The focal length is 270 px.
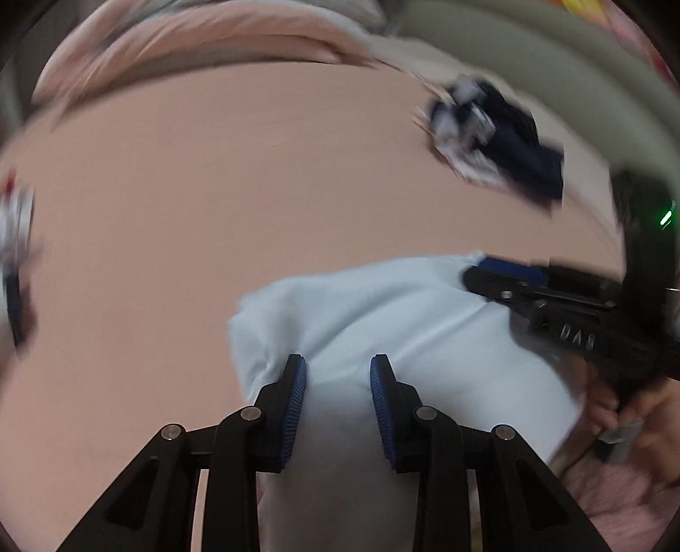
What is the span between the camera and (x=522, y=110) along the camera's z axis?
26.6 centimetres

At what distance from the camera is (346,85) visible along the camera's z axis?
41.7cm

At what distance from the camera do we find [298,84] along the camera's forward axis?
1.258 ft

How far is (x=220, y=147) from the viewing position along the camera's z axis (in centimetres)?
23.8

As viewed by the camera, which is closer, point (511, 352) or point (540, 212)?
point (511, 352)

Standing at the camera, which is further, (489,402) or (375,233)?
(375,233)

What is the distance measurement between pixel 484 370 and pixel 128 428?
0.688ft

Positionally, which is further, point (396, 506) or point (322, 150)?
point (322, 150)

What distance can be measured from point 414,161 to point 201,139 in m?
0.24

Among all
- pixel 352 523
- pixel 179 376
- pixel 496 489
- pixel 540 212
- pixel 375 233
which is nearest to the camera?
pixel 496 489

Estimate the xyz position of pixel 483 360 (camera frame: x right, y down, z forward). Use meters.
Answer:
(0.088, 0.050, 0.140)

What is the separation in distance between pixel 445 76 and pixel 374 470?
85.6cm

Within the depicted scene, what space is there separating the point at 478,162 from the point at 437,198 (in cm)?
9.7

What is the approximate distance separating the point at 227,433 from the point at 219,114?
366 mm

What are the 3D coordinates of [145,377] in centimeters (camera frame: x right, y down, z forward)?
(-10.9, 5.6, 11.4)

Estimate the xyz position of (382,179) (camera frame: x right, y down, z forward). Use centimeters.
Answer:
(4.1, -9.2, 24.4)

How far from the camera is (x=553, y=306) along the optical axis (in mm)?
109

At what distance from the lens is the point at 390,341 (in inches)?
5.46

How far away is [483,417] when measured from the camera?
0.12 meters

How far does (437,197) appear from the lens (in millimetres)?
247

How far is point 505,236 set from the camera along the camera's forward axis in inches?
9.39

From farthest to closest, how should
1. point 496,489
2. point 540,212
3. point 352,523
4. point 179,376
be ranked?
point 540,212 > point 179,376 > point 352,523 > point 496,489

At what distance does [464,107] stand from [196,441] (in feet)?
1.20
